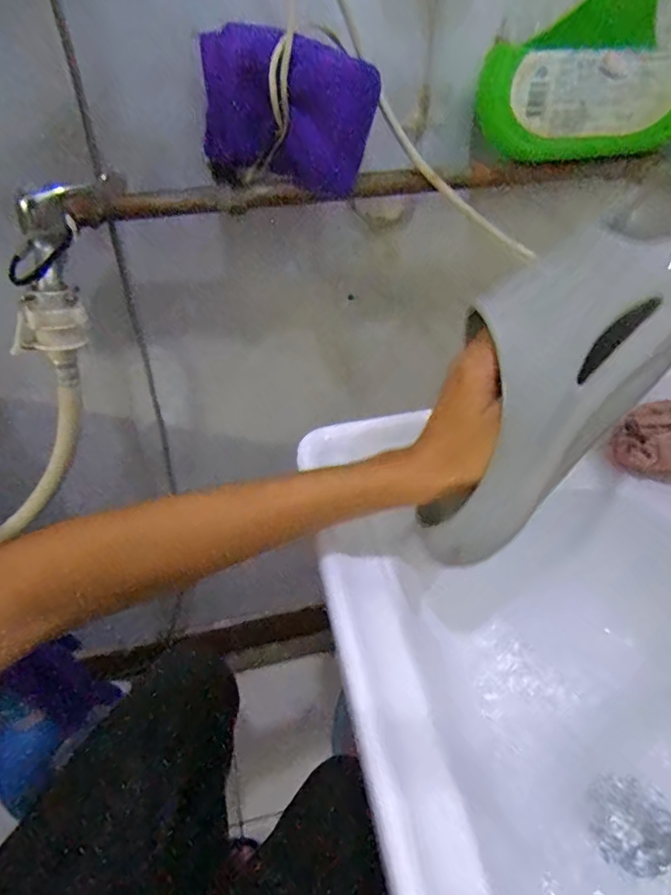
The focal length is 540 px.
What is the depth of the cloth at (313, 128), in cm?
42.7
